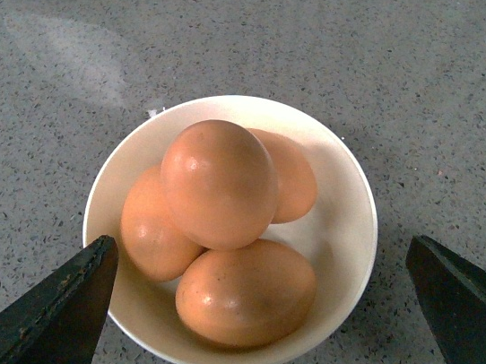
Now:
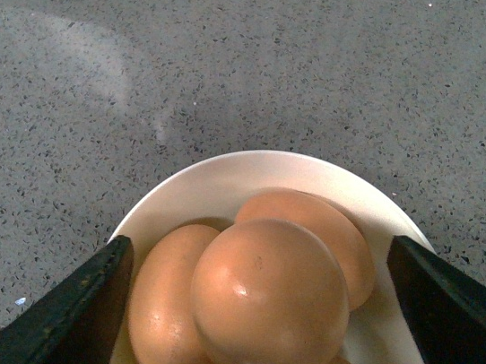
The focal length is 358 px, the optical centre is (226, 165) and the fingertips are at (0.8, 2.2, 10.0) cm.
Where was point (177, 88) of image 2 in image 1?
[159, 66]
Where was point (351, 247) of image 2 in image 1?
[293, 163]
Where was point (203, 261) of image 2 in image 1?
[165, 155]
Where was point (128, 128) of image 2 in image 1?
[118, 101]
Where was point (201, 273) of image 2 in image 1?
[164, 163]
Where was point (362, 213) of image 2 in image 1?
[307, 143]
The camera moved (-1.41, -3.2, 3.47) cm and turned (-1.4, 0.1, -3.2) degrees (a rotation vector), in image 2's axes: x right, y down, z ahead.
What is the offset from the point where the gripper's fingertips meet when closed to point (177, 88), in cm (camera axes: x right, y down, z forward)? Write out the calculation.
In image 1: (159, 66)
Lens distortion: small
Without the rotation = (159, 66) rotated by (1.4, -0.1, 3.2) degrees = (164, 53)
Disparity in y = 53 - 88 = -35 px
Pixels from centre = 53 - 165 = -112 px
Depth = (focal length * move down - pixels from centre * move ahead) / disparity = (358 * (-3.2) - (-112) * 3.47) / (-35) = (-1145.6 - (-388.64)) / (-35) = -756.96 / (-35) = 21.6 cm
Right of the camera = (x - centre x) * depth / focal length = (177 - 226) * 21.6 / 358 = -3.0 cm
Down from the camera = (y - centre y) * depth / focal length = (88 - 165) * 21.6 / 358 = -4.6 cm
Offset = (right, down, depth) - fingertips = (-3.0, -4.6, 21.6) - (0.8, 2.2, 10.0) = (-3.8, -6.8, 11.6) cm
Would the fingertips close on that exact spot? no
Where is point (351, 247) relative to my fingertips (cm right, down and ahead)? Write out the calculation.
In image 1: (293, 163)
Lens distortion: small
Without the rotation = (293, 163) rotated by (1.4, -0.1, 3.2) degrees = (293, 158)
Disparity in y = 158 - 247 = -89 px
Pixels from centre = 158 - 165 = -7 px
Depth = (focal length * move down - pixels from centre * move ahead) / disparity = (358 * (-3.2) - (-7) * 3.47) / (-89) = (-1145.6 - (-24.29)) / (-89) = -1121.31 / (-89) = 12.6 cm
Right of the camera = (x - centre x) * depth / focal length = (351 - 226) * 12.6 / 358 = 4.4 cm
Down from the camera = (y - centre y) * depth / focal length = (247 - 165) * 12.6 / 358 = 2.9 cm
Offset = (right, down, depth) - fingertips = (4.4, 2.9, 12.6) - (0.8, 2.2, 10.0) = (3.6, 0.7, 2.6) cm
Would the fingertips close on that exact spot? no
